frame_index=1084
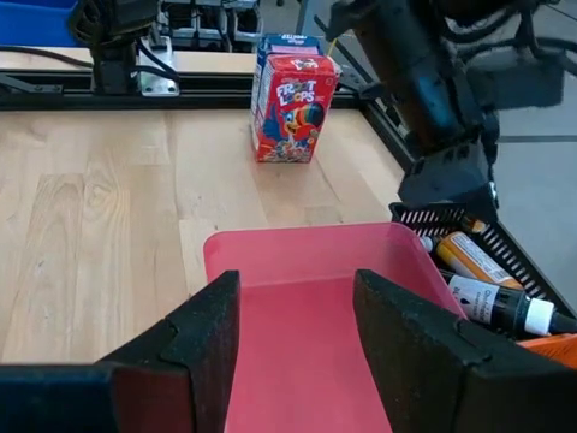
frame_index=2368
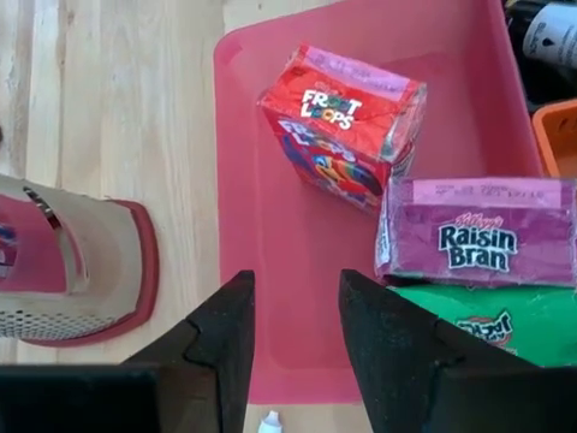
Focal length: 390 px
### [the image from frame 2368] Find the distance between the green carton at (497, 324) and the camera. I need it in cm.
roughly 15.4 cm

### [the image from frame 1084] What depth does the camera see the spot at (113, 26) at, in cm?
roughly 42.2 cm

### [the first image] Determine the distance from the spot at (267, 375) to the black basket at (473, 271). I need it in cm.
roughly 21.4 cm

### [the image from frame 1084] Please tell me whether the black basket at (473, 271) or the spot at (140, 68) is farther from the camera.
the spot at (140, 68)

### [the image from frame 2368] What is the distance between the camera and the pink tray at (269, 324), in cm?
roughly 29.3 cm

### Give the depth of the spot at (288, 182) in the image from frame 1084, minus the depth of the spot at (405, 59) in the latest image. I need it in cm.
15.1 cm

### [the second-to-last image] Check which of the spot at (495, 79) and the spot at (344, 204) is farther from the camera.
the spot at (344, 204)

